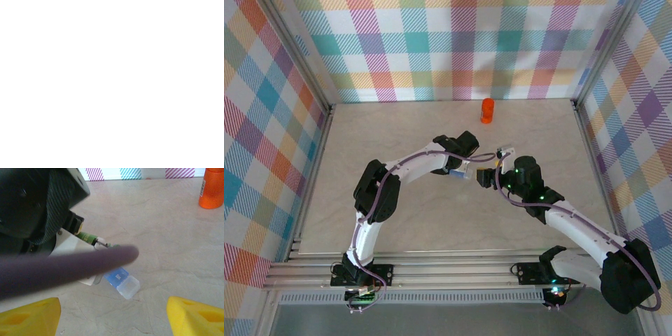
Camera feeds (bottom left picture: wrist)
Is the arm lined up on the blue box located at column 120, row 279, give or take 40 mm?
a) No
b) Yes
a
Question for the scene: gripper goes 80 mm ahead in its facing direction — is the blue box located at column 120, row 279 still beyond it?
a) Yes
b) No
a
